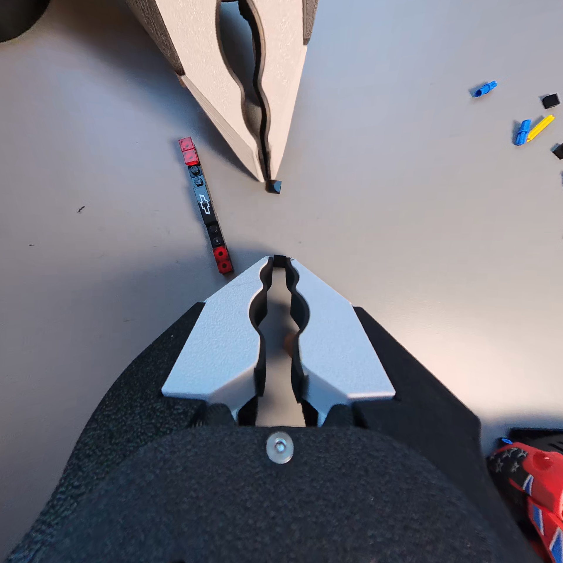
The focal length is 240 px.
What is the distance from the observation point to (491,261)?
15.9cm

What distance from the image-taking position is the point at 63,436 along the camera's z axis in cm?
14.4

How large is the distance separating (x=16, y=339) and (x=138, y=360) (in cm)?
14.2

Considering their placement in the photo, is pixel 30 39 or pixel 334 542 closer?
pixel 334 542

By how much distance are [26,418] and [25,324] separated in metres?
0.057

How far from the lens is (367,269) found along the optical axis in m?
0.157

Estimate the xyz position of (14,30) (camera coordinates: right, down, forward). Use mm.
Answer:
(-176, -165, 155)

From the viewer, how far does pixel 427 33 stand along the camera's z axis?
16.6 cm

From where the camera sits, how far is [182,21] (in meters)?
0.095

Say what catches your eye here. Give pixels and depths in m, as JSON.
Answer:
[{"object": "yellow axle", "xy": [540, 127], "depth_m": 0.161}]

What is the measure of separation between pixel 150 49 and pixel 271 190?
128 millimetres

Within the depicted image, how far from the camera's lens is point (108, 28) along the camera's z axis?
160 mm

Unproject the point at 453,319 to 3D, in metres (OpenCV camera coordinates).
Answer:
(0.114, 0.025, 0.156)

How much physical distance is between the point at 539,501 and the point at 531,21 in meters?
0.306

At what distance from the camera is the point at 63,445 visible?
0.144 meters

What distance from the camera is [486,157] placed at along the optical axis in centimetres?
16.3

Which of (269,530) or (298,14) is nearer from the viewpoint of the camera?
(269,530)
